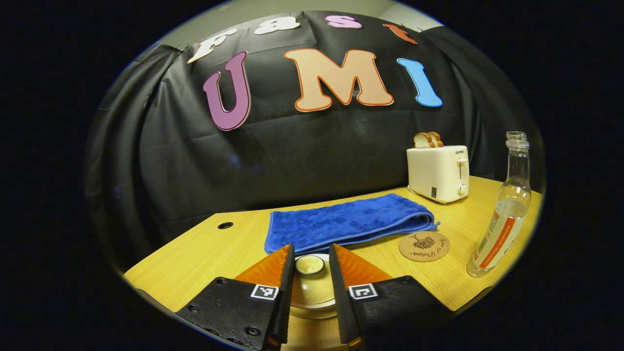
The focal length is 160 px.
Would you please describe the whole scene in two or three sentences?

A fisheye view shows a light wooden table with a folded blue towel, a white toaster holding bread, a round coaster and a clear glass bottle. Behind the table hangs a black covering with large colourful letters on it. Two gripper jaws with orange parts and black-and-white markers reach in from the bottom, around a round, shiny object.

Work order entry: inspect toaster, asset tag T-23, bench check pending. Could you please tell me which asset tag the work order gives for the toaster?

The work order gives the asset tag T-23.

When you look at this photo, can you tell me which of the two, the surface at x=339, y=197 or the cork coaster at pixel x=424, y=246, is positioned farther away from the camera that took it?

The surface at x=339, y=197.

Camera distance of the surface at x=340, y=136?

~46.4cm.

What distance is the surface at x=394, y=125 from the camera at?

~45.0cm.

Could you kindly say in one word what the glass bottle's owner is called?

Unknown

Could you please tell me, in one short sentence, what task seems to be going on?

The gripper seems to be reaching for the round, shiny object between its jaws.

